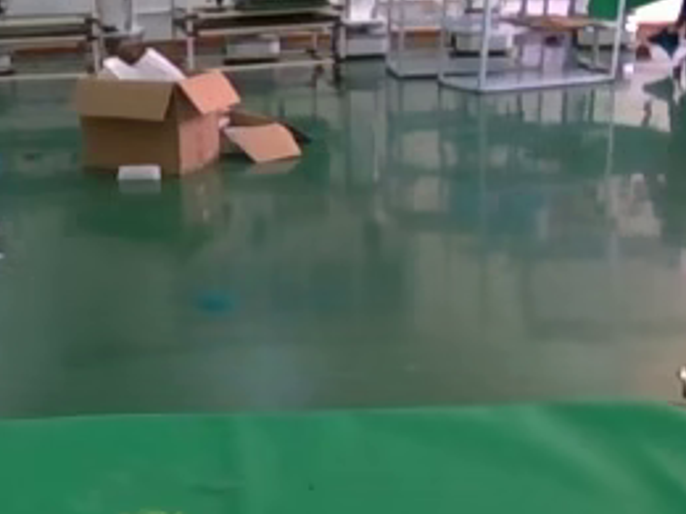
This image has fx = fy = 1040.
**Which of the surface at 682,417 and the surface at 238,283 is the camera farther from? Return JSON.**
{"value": "surface at 238,283"}

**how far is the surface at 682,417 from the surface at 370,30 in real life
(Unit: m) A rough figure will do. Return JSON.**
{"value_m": 6.6}

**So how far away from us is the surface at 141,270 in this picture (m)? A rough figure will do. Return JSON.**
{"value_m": 3.6}

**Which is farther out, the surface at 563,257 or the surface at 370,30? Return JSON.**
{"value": "surface at 370,30"}

